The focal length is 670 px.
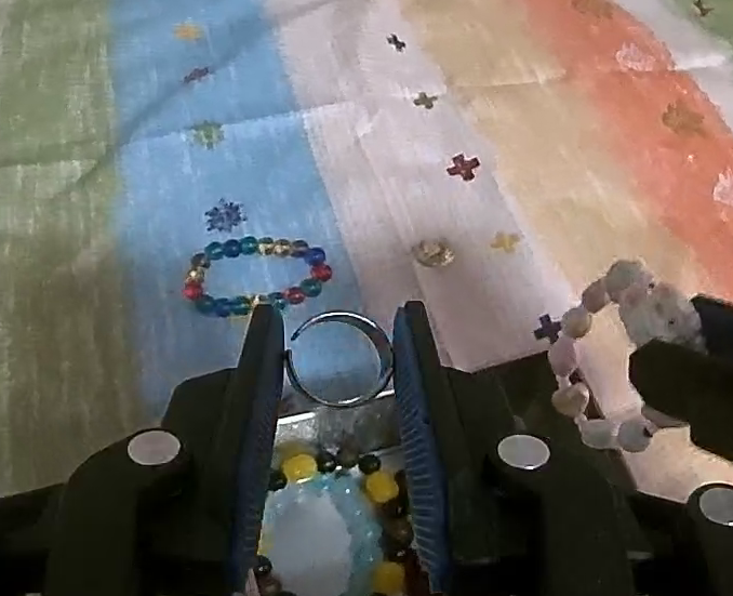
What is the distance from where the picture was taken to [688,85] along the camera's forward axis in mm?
455

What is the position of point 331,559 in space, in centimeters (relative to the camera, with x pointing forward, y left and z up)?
(26.5, 1.3, -11.1)

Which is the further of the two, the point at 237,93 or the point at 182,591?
the point at 237,93

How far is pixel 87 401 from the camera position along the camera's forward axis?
28.7 cm

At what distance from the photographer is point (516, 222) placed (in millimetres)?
366

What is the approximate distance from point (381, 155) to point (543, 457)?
1.052 feet

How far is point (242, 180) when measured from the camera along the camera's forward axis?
0.368 meters

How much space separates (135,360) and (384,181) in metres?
0.170

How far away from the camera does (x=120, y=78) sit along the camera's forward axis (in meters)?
0.401

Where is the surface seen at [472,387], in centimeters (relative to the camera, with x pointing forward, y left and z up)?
(9.9, -1.6, -1.4)

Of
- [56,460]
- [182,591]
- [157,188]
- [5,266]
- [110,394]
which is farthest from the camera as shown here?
[157,188]

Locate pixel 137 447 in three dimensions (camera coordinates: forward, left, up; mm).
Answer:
(81, 29, -20)

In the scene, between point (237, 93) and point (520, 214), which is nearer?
point (520, 214)

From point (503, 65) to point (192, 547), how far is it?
0.428 meters

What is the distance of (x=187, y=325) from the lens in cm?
31.8

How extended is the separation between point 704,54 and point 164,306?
46.6 centimetres

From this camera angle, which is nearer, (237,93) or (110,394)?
(110,394)

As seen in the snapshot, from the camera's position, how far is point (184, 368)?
0.305 meters

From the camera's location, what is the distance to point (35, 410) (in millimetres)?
279

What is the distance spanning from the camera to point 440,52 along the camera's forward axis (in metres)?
0.436

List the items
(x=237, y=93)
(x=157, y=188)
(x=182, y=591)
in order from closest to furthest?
1. (x=182, y=591)
2. (x=157, y=188)
3. (x=237, y=93)

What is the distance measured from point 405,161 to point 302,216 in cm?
7.2

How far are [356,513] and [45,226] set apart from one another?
0.730ft
